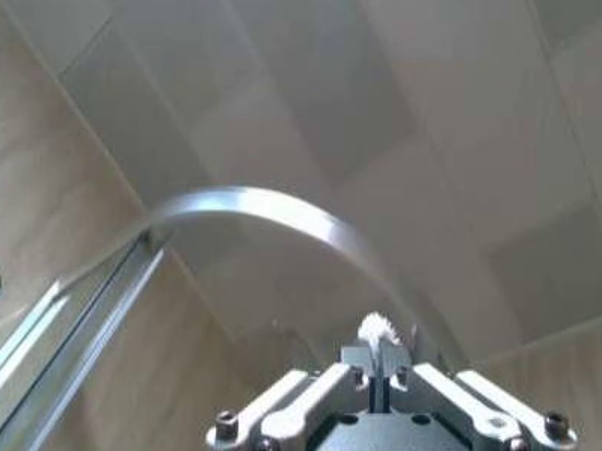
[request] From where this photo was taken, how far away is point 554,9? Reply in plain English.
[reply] Maybe 1.01 m.
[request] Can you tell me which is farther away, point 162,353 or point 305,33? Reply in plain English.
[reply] Looks like point 162,353.
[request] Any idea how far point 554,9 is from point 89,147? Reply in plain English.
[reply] Just about 1.31 m.
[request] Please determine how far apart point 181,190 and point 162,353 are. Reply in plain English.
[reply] Straight line: 0.38 m.
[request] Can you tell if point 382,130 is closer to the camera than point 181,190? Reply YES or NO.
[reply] YES
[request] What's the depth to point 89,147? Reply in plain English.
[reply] Roughly 1.55 m.
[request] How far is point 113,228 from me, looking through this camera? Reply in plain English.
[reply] Somewhere near 1.53 m.
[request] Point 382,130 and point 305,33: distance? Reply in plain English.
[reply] It comes to 0.27 m.
